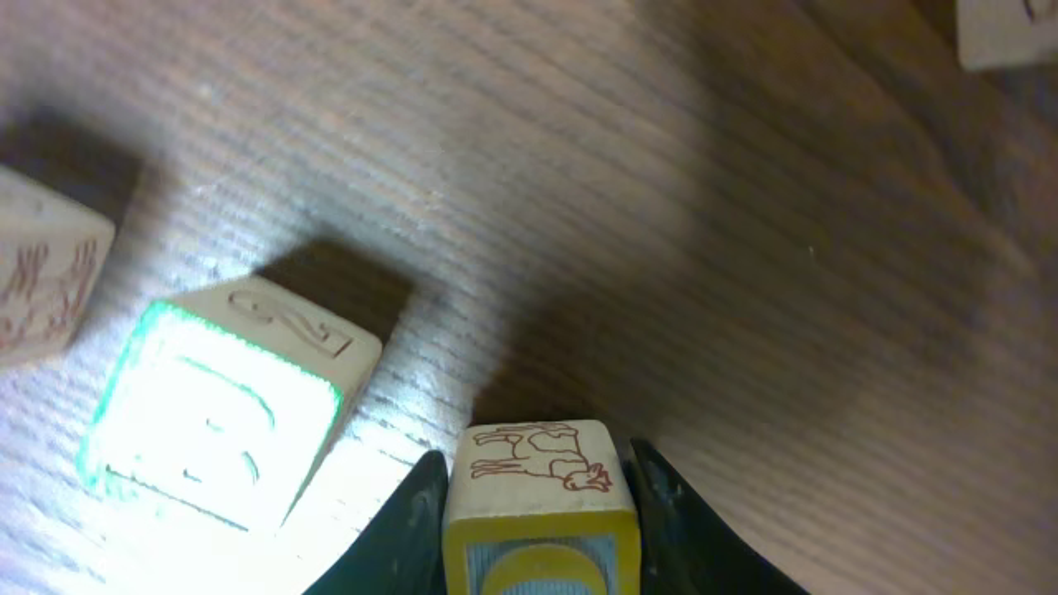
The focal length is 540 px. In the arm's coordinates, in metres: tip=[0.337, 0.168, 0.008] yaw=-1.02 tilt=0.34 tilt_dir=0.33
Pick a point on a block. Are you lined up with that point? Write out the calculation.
Block: pixel (541, 521)
Spot straight below the gripper: (522, 492)
Gap right in the picture: about 0.002 m
Gap up in the picture: about 0.002 m
Picture right, in the arm's axes = (cos(yaw), sin(yaw)) = (cos(-1.02), sin(-1.02)) = (0.523, -0.852)
Picture up, in the arm's axes = (-sin(yaw), cos(yaw)) = (0.852, 0.523)
Move = gap right * picture right + gap up * picture up = 0.002 * (0.523, -0.852) + 0.002 * (0.852, 0.523) = (0.003, -0.001) m
Target = tip + move = (0.337, 0.168) + (0.003, -0.001) = (0.340, 0.167) m
Distance to move = sqrt(0.003^2 + (-0.001)^2) = 0.003 m
Lined up (within 0.02 m)? 0.003 < 0.02, so yes
